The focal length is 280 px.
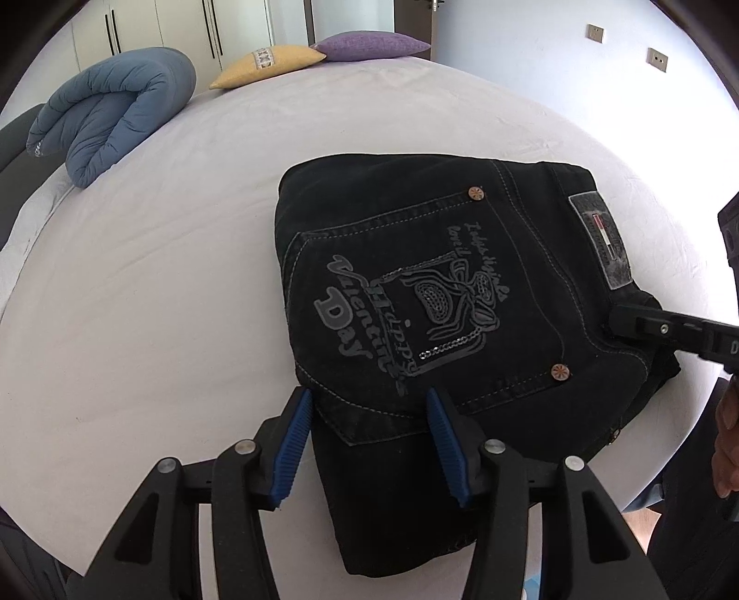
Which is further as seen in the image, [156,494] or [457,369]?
[457,369]

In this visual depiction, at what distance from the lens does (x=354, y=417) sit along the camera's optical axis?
110 mm

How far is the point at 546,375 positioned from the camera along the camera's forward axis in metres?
0.113

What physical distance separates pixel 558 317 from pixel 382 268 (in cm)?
9.7

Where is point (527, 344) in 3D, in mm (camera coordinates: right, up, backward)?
(77, -11, -119)

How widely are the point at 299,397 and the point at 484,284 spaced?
10.0cm

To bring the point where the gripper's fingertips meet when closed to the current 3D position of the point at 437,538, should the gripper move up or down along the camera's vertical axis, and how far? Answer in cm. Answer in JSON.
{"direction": "down", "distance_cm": 5.2}

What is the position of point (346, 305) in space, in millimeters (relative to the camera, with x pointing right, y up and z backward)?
(-9, 7, -127)

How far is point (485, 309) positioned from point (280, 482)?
11.2cm

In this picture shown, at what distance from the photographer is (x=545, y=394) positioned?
0.109 meters

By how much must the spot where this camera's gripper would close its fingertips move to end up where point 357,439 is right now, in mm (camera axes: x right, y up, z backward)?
(-3, -13, 24)

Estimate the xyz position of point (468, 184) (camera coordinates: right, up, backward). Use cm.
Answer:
(6.5, 8.8, -15.9)

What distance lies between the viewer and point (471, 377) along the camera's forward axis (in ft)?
0.379

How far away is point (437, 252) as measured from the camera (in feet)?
0.459

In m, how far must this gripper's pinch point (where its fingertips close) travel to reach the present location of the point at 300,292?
0.057

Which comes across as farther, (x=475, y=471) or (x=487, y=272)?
(x=487, y=272)

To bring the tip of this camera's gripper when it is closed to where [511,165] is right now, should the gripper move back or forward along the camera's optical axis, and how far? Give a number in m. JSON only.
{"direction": "forward", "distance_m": 0.036}

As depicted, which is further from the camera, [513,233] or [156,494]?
[513,233]

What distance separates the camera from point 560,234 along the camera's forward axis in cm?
14.7

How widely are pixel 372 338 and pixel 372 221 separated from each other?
69 millimetres

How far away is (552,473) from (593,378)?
7.9 centimetres

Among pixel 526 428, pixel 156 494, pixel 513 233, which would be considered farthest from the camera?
pixel 513 233

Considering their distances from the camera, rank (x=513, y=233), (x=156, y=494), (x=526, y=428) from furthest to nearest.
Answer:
(x=513, y=233) → (x=526, y=428) → (x=156, y=494)

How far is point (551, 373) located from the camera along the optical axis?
0.113 m

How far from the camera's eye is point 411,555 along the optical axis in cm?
8.3

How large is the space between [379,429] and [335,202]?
12.6 cm

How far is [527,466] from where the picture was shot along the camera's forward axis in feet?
0.215
